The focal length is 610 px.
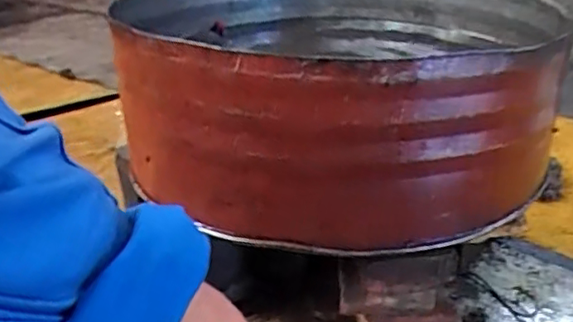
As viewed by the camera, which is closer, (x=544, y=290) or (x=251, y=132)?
(x=251, y=132)

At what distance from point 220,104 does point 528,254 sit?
1.842 feet

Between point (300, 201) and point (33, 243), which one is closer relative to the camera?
point (33, 243)

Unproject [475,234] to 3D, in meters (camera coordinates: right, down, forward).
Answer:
(0.197, 0.076, 0.613)

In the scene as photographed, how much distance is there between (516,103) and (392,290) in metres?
0.24

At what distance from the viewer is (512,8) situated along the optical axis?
2.301ft

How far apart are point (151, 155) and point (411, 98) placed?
0.28 m

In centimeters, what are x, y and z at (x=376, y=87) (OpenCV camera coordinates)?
(7.3, -6.0, 49.0)

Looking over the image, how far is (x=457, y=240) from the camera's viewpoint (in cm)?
59.8

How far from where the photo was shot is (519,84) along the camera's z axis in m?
0.55

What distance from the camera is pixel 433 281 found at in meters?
0.64

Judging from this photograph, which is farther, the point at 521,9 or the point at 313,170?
the point at 521,9

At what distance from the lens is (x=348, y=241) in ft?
1.93

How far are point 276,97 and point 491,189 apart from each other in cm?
24.8

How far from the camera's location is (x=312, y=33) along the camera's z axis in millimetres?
867

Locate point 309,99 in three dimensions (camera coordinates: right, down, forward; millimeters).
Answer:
(19, -51, 510)

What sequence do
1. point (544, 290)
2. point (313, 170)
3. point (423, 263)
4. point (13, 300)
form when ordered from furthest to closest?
1. point (544, 290)
2. point (423, 263)
3. point (313, 170)
4. point (13, 300)

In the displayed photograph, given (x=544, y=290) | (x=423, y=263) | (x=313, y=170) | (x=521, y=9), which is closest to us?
(x=313, y=170)

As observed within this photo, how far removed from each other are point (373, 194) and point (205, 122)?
172 mm

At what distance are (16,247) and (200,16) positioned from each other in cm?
64.4

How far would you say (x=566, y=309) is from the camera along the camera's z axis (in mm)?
758

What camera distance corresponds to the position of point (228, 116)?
1.795 feet

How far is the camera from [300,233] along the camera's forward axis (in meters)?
0.58
